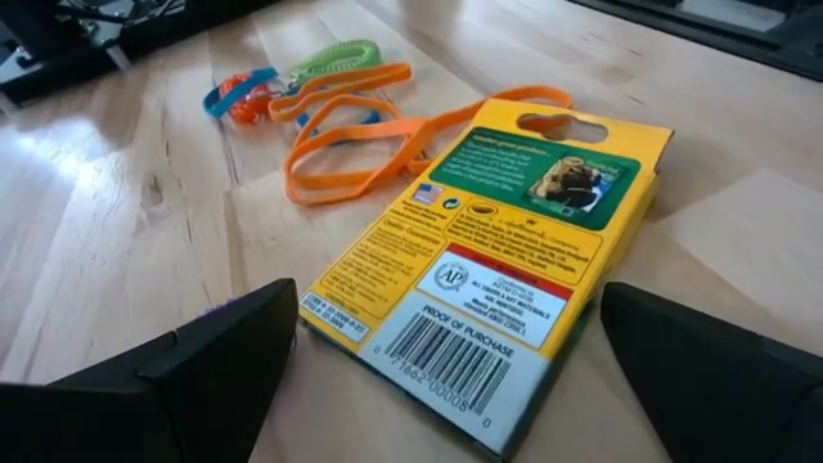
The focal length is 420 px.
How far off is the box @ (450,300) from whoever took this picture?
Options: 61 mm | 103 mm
103 mm
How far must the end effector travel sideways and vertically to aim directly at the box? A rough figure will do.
left: 1 mm / up: 5 mm
